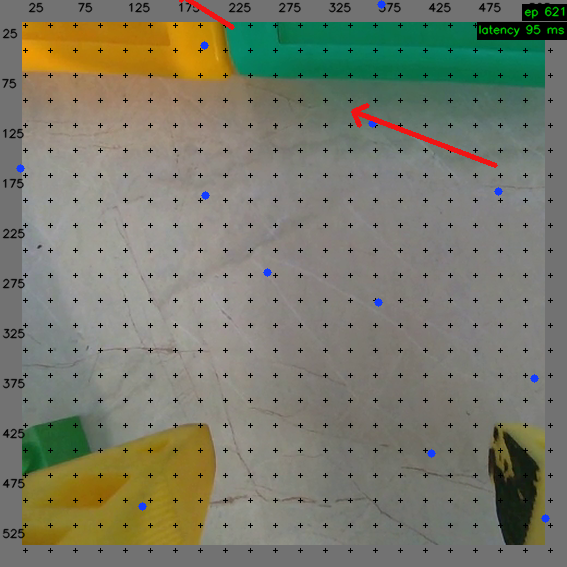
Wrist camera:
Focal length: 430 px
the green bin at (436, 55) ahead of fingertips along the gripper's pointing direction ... 6.7 centimeters
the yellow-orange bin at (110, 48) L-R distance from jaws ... left: 7.2 centimeters
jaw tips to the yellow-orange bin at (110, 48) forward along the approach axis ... 7.8 centimeters
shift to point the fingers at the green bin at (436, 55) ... right: 2.4 centimeters, up: 7.8 centimeters
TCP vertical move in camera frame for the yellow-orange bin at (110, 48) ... up
